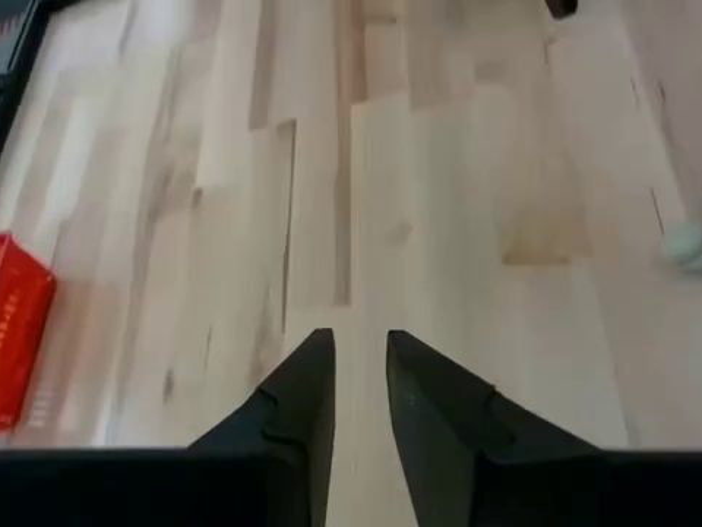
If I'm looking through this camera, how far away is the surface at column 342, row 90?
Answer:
35.7 centimetres.
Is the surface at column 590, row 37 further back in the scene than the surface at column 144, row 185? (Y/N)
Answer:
N.
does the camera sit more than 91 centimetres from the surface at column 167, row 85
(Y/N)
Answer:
N.
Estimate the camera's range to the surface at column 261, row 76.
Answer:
39.3 centimetres.
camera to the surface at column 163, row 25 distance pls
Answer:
47.6 centimetres.
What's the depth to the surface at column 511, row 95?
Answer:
30.7 centimetres.
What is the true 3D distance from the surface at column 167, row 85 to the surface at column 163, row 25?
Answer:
9.2 centimetres.
